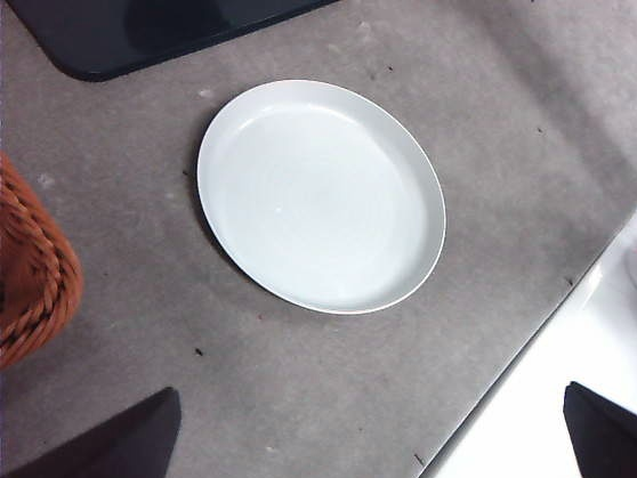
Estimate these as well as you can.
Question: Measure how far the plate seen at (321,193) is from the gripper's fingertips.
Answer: I'd put it at 282 mm.

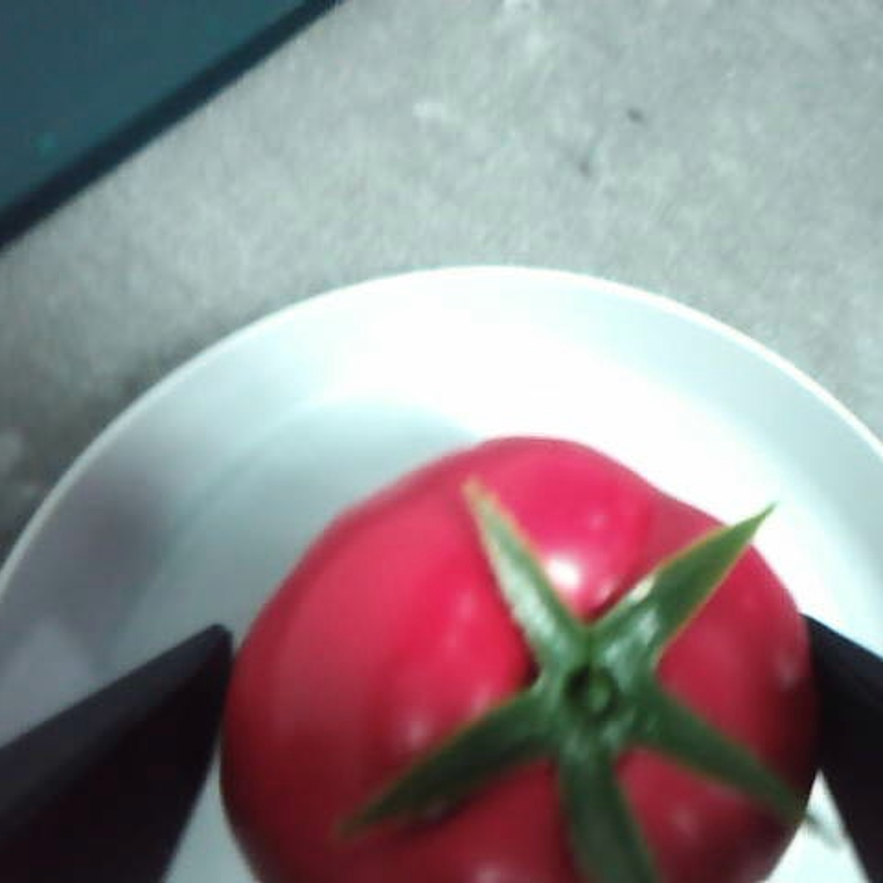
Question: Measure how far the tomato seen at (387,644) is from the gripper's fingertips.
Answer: I'd put it at 33 mm.

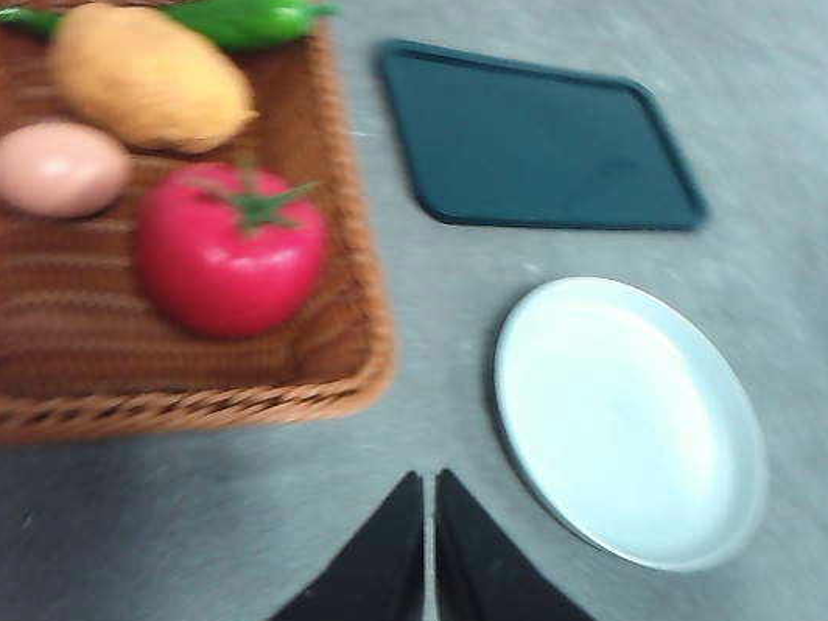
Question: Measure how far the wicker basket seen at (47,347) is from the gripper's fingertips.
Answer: I'd put it at 257 mm.

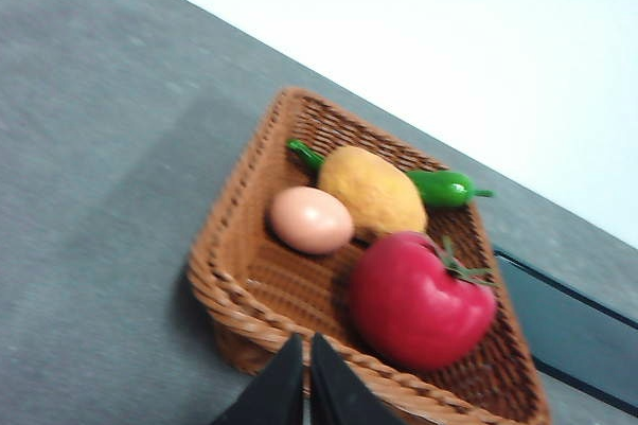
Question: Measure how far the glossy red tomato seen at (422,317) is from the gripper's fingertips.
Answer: I'd put it at 141 mm.

